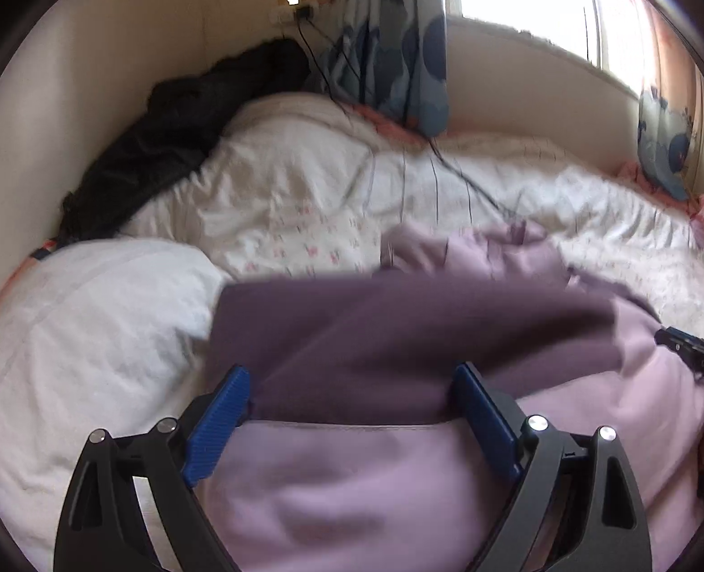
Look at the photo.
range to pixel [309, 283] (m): 0.18
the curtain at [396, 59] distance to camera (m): 0.51
